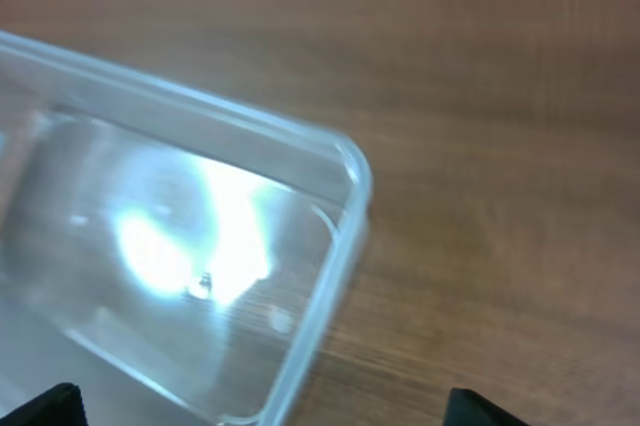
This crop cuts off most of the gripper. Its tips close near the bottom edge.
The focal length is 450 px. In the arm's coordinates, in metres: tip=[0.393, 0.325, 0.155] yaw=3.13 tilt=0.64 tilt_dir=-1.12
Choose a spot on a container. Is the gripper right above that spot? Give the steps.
Container: pixel (97, 225)
Where the gripper would land: (357, 344)
Gap right in the image ~ -0.186 m
Gap up in the image ~ 0.079 m
Image right, in the arm's axes = (cos(yaw), sin(yaw)) = (cos(3.13), sin(3.13)) = (-1.000, 0.012)
Image up, in the arm's axes = (-sin(yaw), cos(yaw)) = (-0.012, -1.000)
Move = gap right * image right + gap up * image up = -0.186 * (-1.000, 0.012) + 0.079 * (-0.012, -1.000) = (0.185, -0.081) m
New position = tip + move = (0.393, 0.325) + (0.185, -0.081) = (0.578, 0.244) m
Length of the move = sqrt(0.185**2 + (-0.081)**2) = 0.202 m
Lined up (within 0.02 m)? 0.202 >= 0.02, so no
